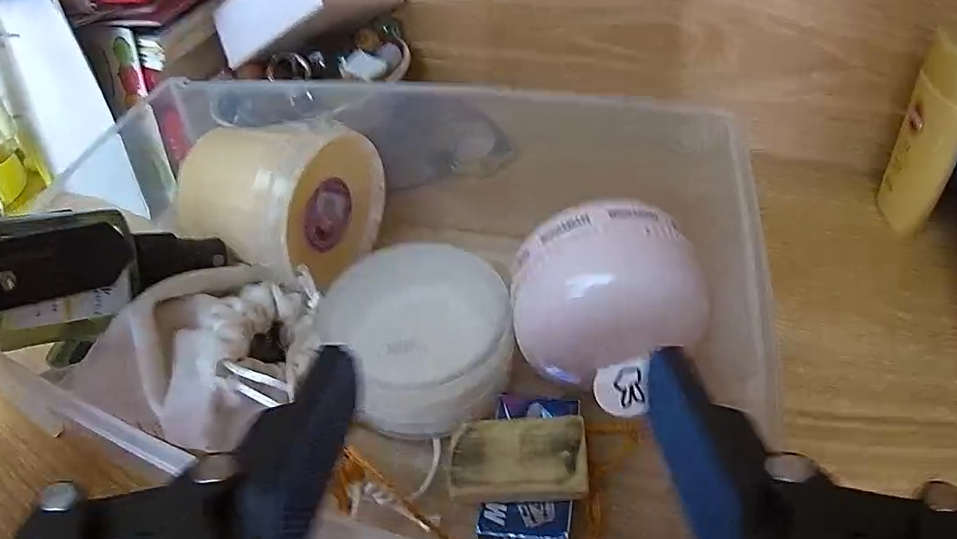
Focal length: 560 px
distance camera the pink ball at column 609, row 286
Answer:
0.151m
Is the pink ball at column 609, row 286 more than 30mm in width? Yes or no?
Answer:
yes
